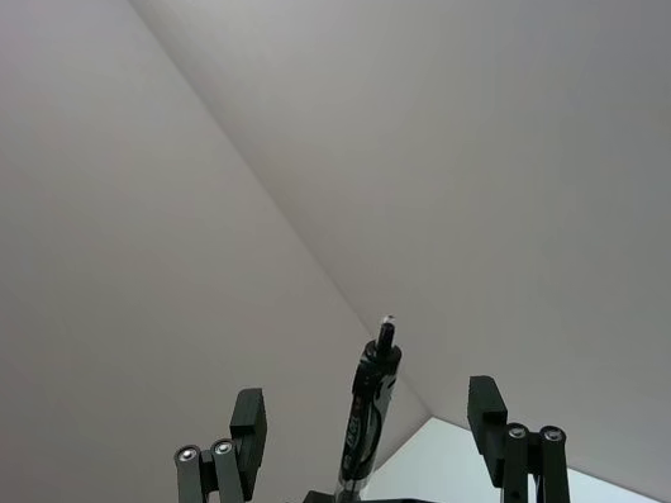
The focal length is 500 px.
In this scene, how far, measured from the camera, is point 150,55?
781 mm

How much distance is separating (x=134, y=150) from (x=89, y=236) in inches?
5.69

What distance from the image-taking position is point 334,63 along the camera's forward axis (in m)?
0.450

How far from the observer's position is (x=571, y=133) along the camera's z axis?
0.288m

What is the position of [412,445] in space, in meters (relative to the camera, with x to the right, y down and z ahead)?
(0.128, 0.323, 0.822)

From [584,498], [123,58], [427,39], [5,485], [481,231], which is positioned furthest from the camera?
[123,58]

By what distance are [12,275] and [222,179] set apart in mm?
317

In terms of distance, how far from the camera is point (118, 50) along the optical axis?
763mm

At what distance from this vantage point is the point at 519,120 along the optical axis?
31.4cm

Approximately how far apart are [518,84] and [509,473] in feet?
0.769

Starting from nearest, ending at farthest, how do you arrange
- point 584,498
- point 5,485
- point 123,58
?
point 584,498, point 5,485, point 123,58

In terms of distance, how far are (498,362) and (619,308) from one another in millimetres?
219

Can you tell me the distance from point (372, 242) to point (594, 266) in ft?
1.035

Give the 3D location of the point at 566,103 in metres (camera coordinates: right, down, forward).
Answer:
(0.132, -0.084, 0.278)

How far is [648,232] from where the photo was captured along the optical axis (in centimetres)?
28.4

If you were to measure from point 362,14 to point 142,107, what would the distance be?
50.3 centimetres

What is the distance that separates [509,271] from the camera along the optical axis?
1.385ft

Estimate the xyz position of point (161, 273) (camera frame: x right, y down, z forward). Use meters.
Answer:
(-0.258, 0.032, 0.751)

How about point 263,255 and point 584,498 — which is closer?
point 584,498

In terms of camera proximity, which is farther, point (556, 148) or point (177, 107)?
point (177, 107)

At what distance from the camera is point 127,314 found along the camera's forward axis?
2.380 ft

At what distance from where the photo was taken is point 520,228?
14.84 inches

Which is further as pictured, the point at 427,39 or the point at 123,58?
the point at 123,58
